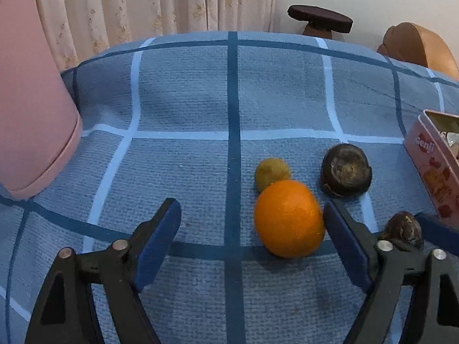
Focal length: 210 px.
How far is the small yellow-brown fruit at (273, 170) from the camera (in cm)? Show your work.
Real span ~ 2.5 cm
Endpoints: (255, 180), (287, 164)
Span in pixels = sqrt((287 - 255)**2 + (180 - 164)**2) = 36 px
Distance from the camera = focal length * real span / span in pixels = 210 * 2.5 / 36 = 14.6 cm
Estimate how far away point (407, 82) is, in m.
0.23
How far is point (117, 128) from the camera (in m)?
0.19
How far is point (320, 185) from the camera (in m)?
0.16
